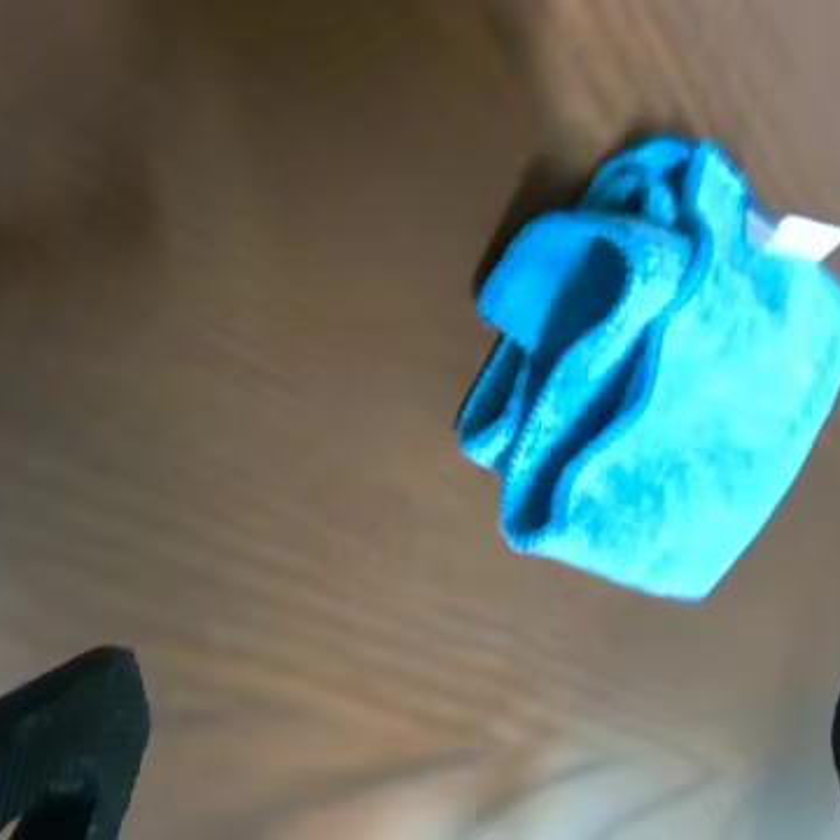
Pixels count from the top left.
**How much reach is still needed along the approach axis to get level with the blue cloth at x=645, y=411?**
12.4 cm.

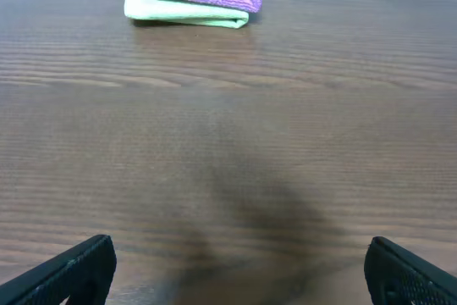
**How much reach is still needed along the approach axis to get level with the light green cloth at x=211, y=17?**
32.3 cm.

